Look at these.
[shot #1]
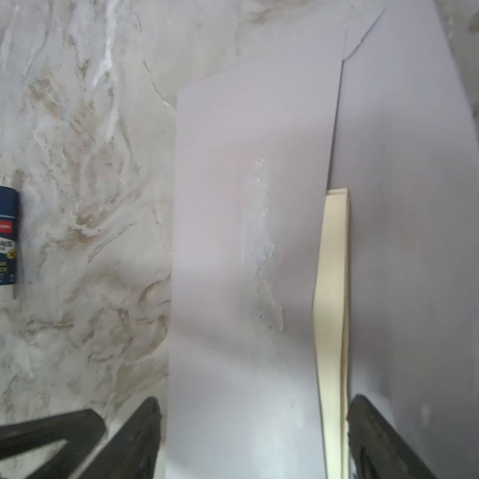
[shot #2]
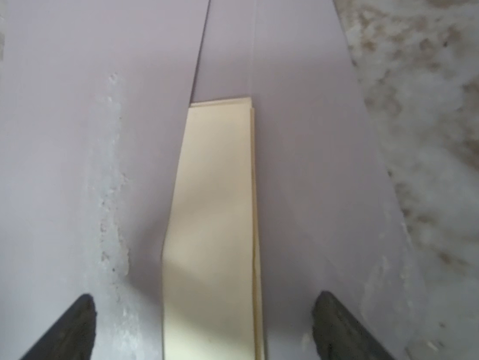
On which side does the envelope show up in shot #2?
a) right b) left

b

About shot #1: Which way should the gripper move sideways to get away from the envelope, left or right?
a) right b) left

b

